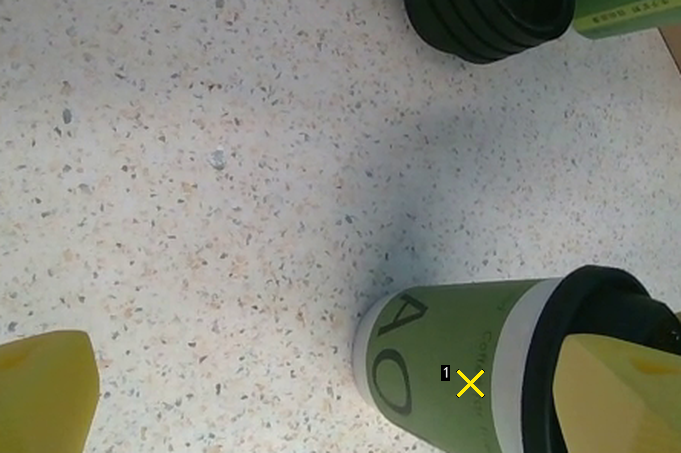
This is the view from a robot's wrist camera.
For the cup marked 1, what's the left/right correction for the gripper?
0.051 metres right
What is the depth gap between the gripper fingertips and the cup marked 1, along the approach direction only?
0.080 metres
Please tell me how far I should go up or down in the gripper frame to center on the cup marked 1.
0.095 metres down
